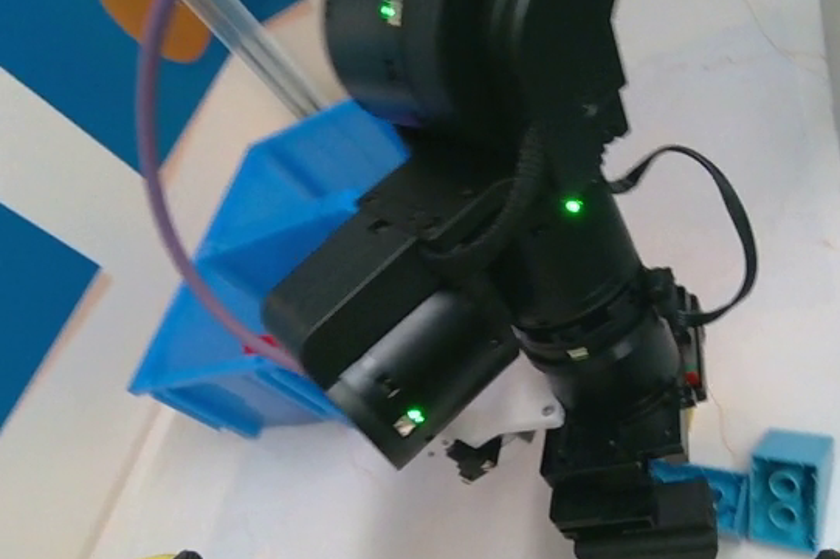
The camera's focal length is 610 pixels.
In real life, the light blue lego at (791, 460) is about 6 centimetres long.
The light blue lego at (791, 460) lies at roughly 29 centimetres from the camera.
